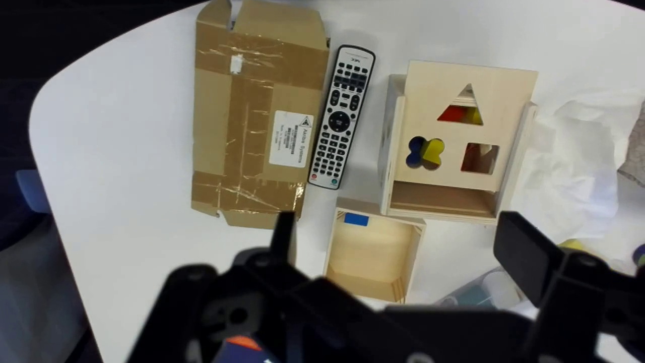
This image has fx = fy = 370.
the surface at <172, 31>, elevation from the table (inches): 0.0
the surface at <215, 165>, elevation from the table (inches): 2.9
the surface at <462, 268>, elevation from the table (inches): 0.0
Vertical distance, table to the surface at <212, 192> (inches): 3.0
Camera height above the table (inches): 20.6
